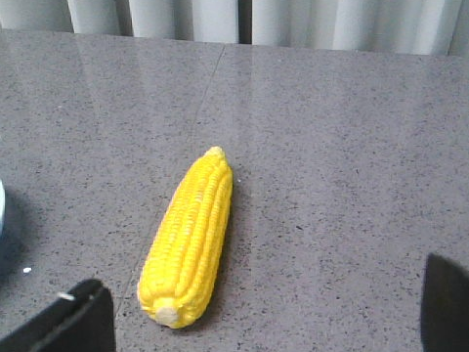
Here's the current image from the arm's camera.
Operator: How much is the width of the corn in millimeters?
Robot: ~46 millimeters
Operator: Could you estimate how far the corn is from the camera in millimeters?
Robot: ~327 millimeters
